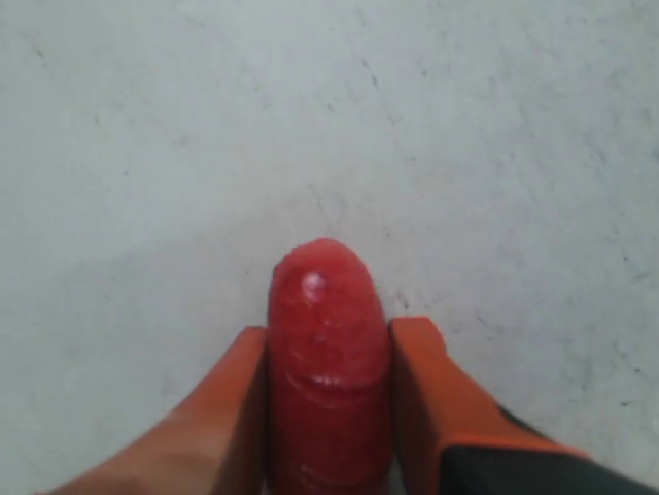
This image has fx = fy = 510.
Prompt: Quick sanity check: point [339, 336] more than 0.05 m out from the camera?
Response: yes

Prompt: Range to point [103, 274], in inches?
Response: 5.2 in

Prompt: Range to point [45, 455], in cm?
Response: 13.6 cm

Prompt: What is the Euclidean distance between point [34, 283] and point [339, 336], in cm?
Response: 8.5 cm

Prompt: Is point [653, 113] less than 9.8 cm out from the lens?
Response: no

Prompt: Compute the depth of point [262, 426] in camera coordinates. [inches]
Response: 3.0 in

